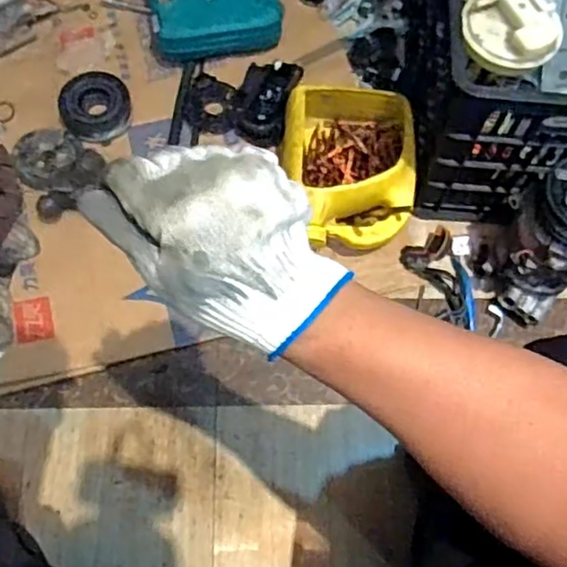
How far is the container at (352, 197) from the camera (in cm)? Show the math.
Opposite edges: (347, 88), (347, 252)
Actual size ≈ 23.0 cm
Apparent size = 252 - 88 = 164 px
Focal length ≈ 630 px
Depth = focal length · actual size / apparent size = 630 · 23.0 / 164 = 88.4 cm
